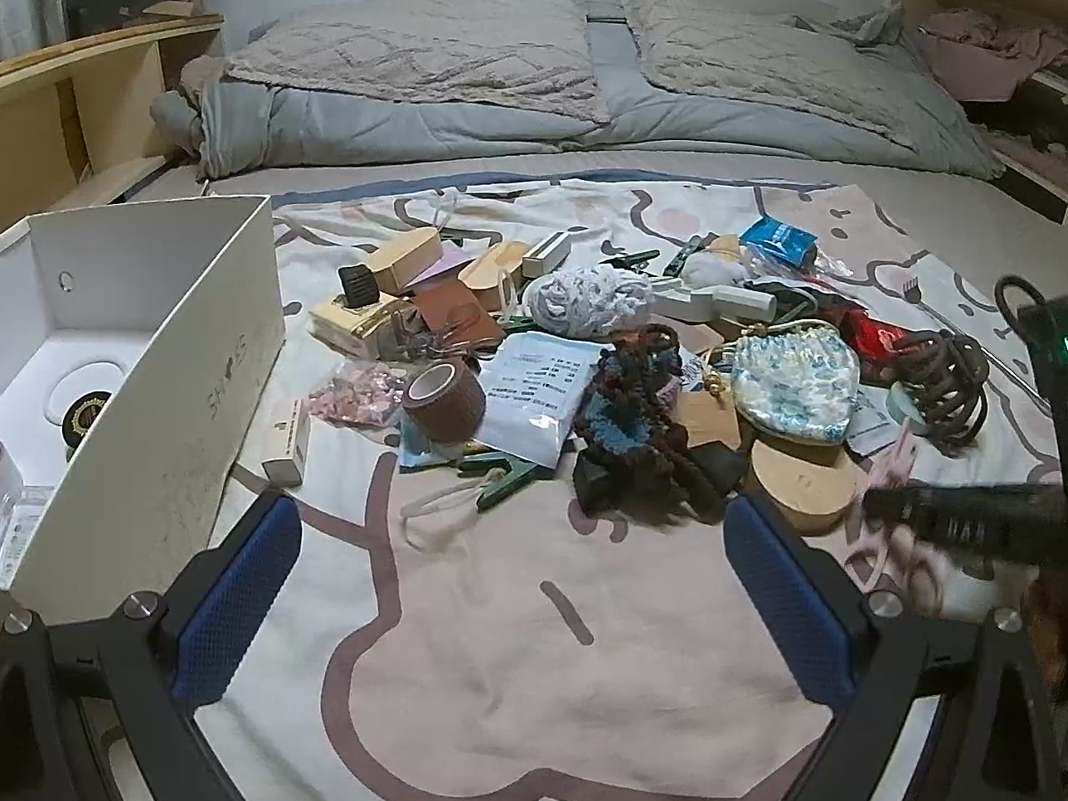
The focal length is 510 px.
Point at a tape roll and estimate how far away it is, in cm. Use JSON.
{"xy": [445, 402], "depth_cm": 25.5}
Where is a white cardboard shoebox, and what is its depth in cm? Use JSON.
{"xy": [160, 293], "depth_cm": 33.6}
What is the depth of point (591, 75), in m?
0.807
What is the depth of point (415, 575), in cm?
21.0
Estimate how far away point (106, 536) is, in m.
0.127
